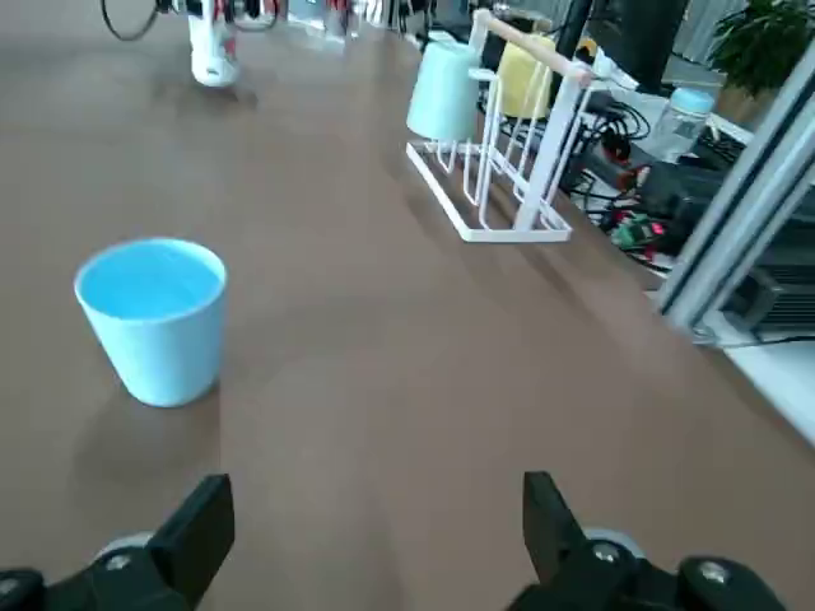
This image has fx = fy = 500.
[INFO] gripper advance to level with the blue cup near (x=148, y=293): 164 mm
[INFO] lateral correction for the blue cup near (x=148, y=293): left
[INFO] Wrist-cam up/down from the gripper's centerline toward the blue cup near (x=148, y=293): up
